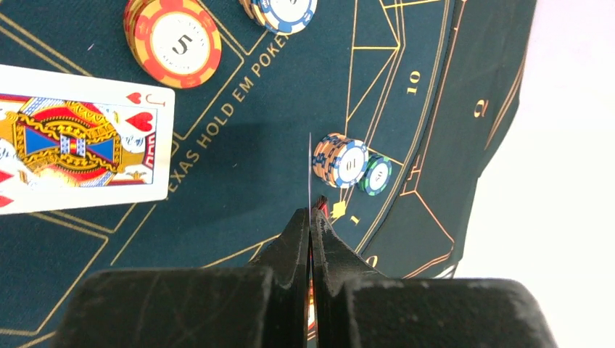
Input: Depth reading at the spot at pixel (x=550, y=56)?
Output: 466mm
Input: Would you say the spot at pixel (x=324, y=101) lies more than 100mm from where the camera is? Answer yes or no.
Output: yes
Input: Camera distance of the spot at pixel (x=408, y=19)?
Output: 272mm
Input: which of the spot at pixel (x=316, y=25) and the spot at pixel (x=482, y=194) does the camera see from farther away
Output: the spot at pixel (x=482, y=194)
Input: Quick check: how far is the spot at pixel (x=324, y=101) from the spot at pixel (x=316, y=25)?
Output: 54mm
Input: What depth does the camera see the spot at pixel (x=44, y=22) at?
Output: 125mm
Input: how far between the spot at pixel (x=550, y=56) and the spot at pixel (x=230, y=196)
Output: 522mm
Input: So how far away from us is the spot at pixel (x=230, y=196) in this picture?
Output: 214mm
